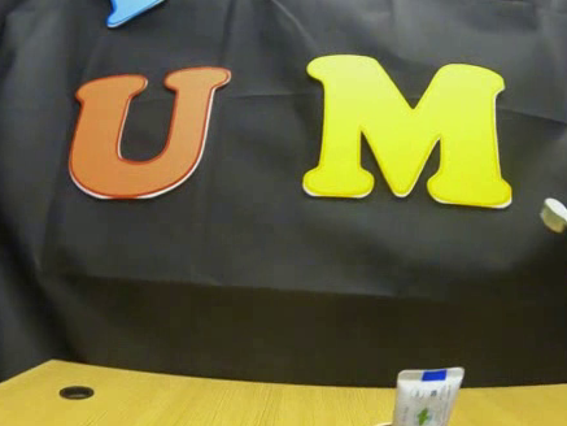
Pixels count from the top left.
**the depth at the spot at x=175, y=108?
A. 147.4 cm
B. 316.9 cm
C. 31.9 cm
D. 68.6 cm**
D

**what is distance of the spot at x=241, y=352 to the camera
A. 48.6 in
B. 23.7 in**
B

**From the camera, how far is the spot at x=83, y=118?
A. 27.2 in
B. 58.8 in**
A

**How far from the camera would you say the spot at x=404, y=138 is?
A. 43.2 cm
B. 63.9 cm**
B

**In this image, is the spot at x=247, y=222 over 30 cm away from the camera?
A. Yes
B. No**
A

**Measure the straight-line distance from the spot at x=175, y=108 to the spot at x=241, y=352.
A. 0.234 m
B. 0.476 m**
B

